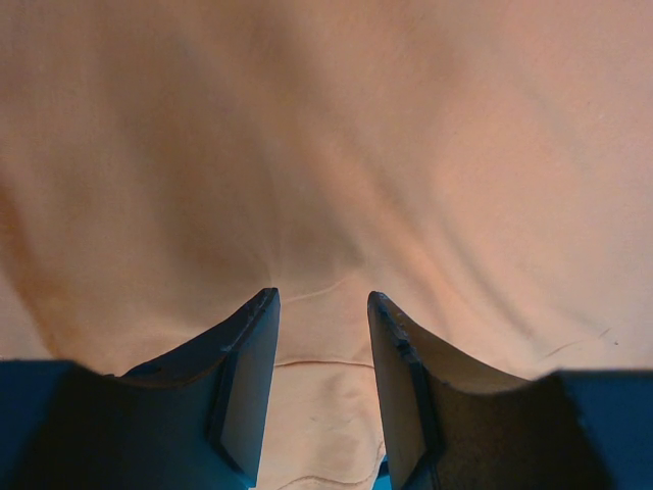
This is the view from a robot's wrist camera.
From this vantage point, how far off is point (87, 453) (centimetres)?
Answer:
4.1 centimetres
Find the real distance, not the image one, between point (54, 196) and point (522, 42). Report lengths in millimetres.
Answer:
155 millimetres
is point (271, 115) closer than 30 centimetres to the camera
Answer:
yes
